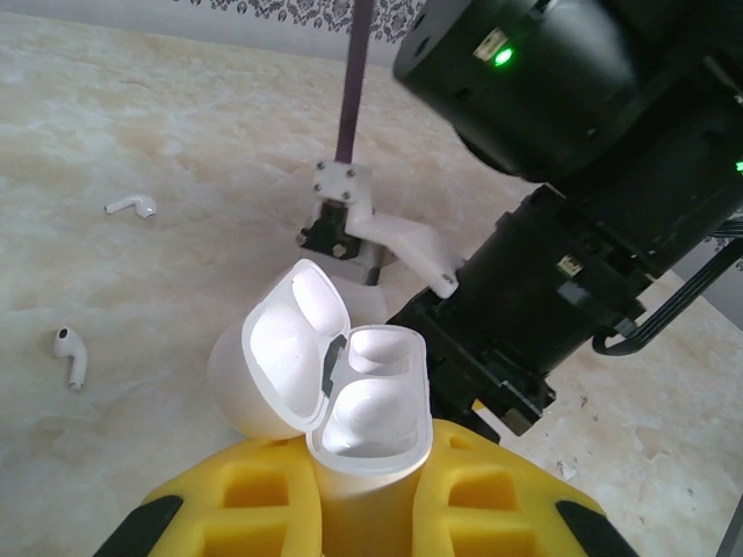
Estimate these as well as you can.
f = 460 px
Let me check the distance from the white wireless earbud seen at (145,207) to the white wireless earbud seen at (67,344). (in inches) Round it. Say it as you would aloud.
five inches
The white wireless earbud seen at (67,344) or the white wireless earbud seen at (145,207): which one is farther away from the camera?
the white wireless earbud seen at (145,207)
